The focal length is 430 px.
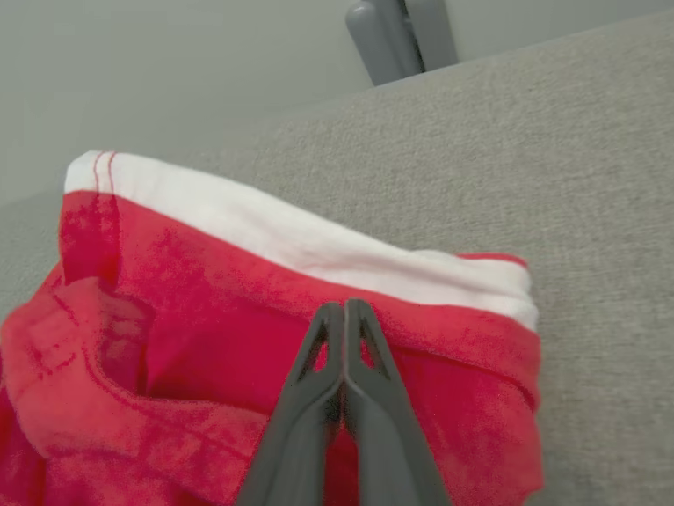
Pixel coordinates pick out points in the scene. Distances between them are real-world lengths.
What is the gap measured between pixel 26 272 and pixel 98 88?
418 millimetres

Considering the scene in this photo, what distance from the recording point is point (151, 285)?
0.14 metres

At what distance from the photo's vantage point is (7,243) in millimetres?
350

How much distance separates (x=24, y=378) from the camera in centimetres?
12.4

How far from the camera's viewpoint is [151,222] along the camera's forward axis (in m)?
0.14

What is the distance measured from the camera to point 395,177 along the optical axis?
210mm

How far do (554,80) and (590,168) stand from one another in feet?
0.20

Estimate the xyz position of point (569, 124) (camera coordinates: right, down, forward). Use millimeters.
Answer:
(101, -55, 186)

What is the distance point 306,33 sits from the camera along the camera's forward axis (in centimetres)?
50.3

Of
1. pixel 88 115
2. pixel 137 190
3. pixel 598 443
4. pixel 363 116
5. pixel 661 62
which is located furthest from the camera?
pixel 88 115

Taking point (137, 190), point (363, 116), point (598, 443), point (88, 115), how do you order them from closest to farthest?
point (598, 443) < point (137, 190) < point (363, 116) < point (88, 115)

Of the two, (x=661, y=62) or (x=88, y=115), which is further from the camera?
(x=88, y=115)

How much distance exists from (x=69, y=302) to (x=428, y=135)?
170 mm

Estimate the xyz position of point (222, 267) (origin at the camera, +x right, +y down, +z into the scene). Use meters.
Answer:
(-0.036, 0.005, 0.138)

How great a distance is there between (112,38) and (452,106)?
50.7 cm

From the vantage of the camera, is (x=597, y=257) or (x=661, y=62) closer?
(x=597, y=257)

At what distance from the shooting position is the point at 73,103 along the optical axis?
64.9 cm

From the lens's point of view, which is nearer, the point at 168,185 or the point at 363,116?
the point at 168,185

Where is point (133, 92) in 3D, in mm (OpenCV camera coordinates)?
(-295, -232, 616)

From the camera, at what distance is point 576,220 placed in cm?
16.0

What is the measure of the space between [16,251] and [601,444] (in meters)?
0.39

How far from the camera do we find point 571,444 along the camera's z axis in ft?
0.41

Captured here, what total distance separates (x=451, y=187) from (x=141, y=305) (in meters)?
0.13
